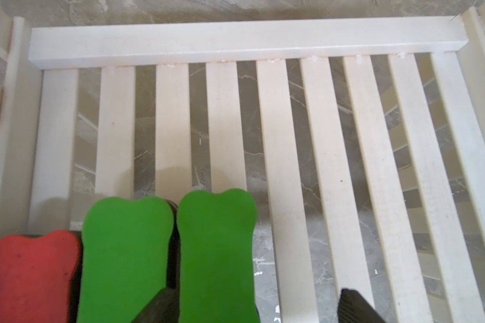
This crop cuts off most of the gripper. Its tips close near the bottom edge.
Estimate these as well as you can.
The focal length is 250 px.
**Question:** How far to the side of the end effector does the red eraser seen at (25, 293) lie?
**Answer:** left: 0.093 m

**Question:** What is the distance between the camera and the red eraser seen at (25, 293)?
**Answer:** ~0.101 m

